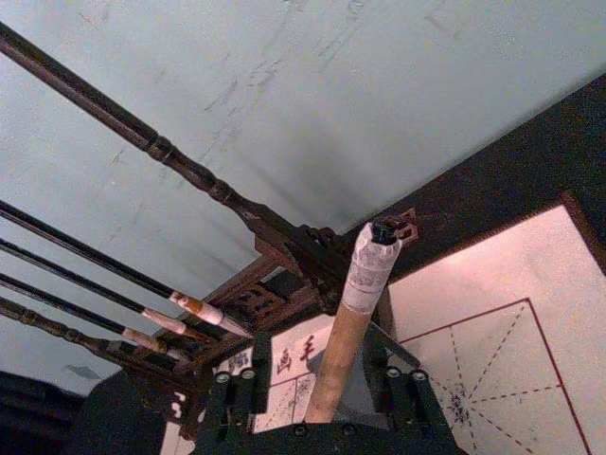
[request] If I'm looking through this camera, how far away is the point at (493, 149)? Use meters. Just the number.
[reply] 0.30
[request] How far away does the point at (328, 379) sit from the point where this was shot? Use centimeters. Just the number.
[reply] 16
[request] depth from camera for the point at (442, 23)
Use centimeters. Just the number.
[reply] 25
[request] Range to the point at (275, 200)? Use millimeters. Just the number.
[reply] 381
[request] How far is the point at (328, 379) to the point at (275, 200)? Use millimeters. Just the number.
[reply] 242
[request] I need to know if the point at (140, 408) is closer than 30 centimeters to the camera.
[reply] Nope.
